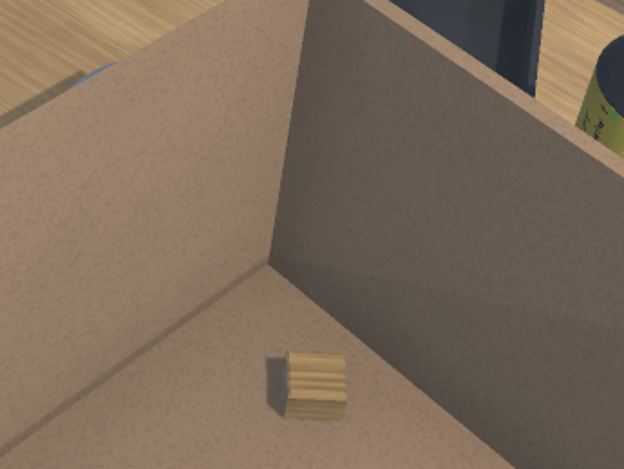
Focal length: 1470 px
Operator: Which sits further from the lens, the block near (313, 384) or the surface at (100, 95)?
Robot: The block near (313, 384)
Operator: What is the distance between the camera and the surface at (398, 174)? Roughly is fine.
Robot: About 22 in
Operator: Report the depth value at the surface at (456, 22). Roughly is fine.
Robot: About 30 in
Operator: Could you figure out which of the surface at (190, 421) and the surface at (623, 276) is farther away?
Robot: The surface at (190, 421)
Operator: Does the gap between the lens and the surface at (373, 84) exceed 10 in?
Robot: Yes
